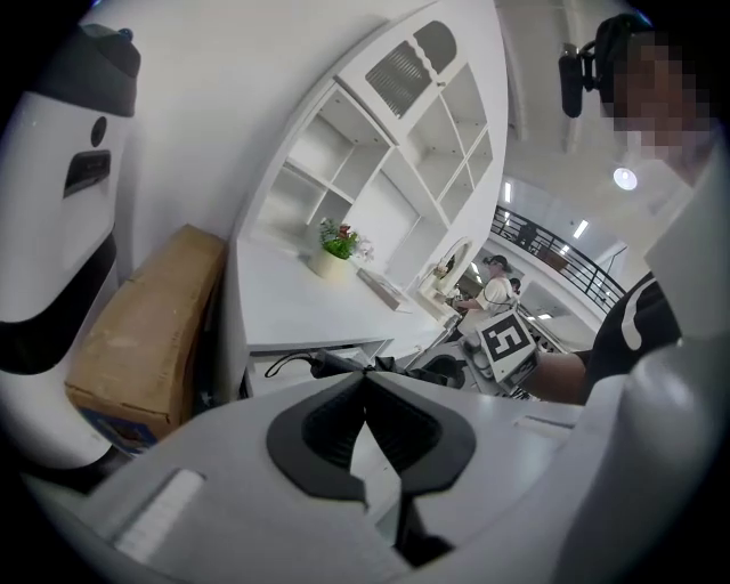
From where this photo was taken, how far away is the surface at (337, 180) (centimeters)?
It's 66.0 cm away.

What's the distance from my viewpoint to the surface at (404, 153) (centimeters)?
Depth: 53.9 cm.

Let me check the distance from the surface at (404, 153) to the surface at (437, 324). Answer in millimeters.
~877 mm

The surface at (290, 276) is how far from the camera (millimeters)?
Depth: 415 mm.

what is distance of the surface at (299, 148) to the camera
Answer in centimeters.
The depth is 53.1 cm.

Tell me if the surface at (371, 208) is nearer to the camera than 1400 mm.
Yes.

